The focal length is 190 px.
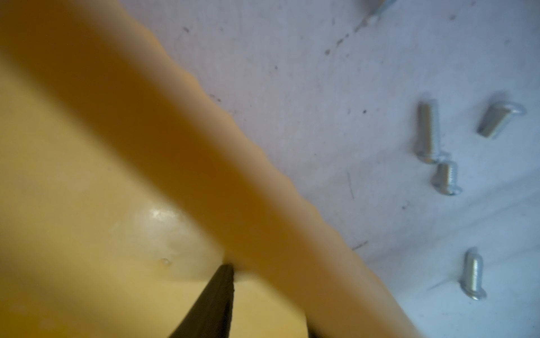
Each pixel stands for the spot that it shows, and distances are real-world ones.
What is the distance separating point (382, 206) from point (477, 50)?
0.225 ft

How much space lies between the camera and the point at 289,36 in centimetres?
7.0

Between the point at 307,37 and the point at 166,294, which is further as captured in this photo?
the point at 166,294

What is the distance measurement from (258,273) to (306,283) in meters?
0.028

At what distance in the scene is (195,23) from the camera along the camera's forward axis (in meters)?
0.068

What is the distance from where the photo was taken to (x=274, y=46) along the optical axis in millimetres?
71

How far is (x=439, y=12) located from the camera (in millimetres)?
69

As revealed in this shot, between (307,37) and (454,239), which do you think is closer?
(307,37)

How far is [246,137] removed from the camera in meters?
0.085

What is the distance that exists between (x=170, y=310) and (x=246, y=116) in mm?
113

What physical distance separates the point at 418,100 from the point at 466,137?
0.030m

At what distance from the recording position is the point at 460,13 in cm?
7.0

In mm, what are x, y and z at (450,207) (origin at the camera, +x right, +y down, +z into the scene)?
(93, 20, 96)

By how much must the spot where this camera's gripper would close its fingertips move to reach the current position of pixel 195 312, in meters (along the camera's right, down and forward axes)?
(-0.025, -0.005, -0.031)

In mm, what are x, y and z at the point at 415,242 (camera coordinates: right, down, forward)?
(80, 39, 102)

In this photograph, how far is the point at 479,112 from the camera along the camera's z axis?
8.1 centimetres

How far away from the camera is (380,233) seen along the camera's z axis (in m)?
0.099

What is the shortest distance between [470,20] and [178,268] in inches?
6.51

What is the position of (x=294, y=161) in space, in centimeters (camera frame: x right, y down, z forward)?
(1.3, -0.2, 8.6)

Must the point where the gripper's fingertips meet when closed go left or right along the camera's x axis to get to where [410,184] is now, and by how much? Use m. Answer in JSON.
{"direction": "right", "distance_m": 0.069}

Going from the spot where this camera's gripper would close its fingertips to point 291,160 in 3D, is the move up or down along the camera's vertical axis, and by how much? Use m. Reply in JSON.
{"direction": "up", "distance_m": 0.053}

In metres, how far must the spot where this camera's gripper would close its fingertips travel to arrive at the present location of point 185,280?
0.048

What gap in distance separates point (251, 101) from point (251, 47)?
0.059ft

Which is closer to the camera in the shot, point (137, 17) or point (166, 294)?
point (137, 17)

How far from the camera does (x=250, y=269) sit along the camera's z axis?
104 mm
